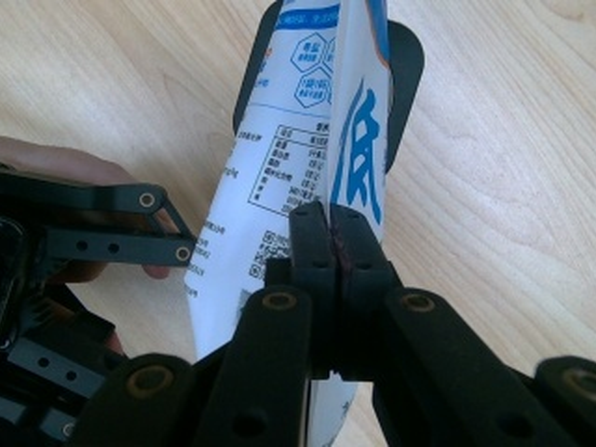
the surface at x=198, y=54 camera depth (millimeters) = 252
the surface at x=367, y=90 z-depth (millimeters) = 126
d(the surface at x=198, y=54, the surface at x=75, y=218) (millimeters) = 151
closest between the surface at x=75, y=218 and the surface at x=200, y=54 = surface at x=75, y=218
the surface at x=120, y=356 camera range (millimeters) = 156
